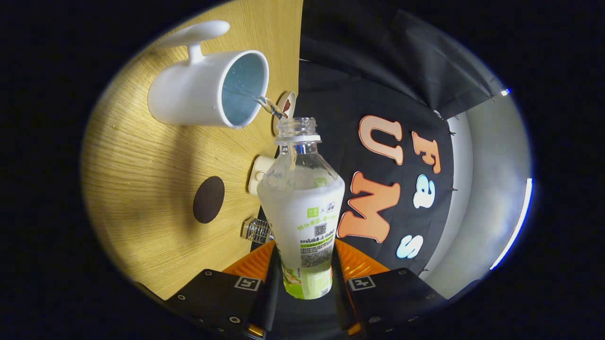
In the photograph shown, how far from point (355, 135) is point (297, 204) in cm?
80.2

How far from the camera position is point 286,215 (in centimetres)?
8.6

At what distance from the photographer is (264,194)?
8.9 cm

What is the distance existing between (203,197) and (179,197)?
0.206 feet

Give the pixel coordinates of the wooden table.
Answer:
(142, 189)

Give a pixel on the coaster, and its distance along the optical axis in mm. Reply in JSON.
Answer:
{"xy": [208, 199], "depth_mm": 246}

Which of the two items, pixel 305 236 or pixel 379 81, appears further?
pixel 379 81

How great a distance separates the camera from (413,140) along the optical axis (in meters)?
0.84

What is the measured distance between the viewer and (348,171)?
0.74m

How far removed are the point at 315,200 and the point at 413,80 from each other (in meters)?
1.28

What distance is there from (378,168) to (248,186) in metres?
0.64

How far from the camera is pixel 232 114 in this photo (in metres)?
0.12

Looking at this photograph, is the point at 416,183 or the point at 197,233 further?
the point at 416,183

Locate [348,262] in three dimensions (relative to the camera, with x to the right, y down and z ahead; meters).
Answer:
(0.031, 0.074, 0.095)

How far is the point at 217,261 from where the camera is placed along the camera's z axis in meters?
0.30

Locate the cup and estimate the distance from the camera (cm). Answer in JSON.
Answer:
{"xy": [208, 89], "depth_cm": 6.7}

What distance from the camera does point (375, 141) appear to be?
0.79 m

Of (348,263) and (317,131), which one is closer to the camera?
(348,263)

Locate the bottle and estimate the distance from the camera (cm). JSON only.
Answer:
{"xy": [302, 212], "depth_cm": 8.5}

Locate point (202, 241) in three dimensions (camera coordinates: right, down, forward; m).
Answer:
(-0.205, 0.148, 0.227)

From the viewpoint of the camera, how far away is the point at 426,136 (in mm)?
871
